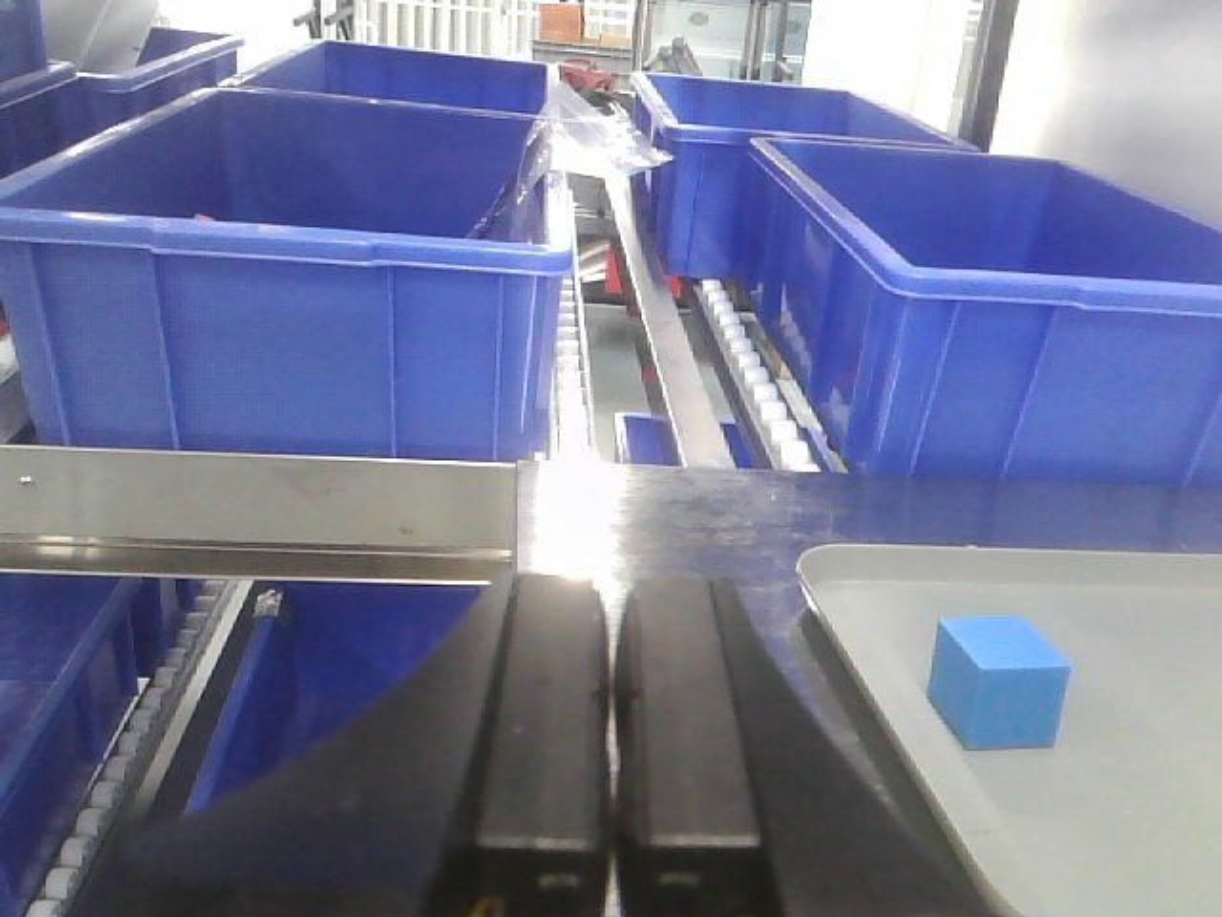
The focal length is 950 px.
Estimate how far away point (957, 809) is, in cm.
33.6
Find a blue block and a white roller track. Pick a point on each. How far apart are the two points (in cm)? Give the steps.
Blue block: pixel (997, 679), depth ≈ 34.7 cm
White roller track: pixel (764, 394), depth ≈ 79.7 cm
Offset in the image plane ≈ 11.4 cm
Depth offset = 79.7 − 34.7 = 45.0 cm
Straight-line distance = √(offset in the image plane² + depth offset²) = √(11.4² + 45.0²) = 46.4 cm
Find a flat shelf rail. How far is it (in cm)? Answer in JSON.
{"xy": [260, 514], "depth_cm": 62.5}
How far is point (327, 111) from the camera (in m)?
0.97
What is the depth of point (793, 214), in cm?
84.4
